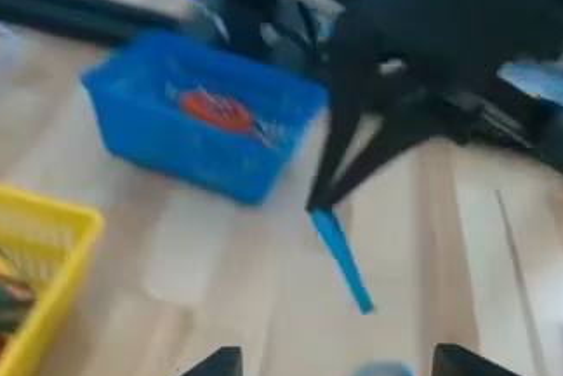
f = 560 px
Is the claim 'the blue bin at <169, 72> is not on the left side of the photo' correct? no
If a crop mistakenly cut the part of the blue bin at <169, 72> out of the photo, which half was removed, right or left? left
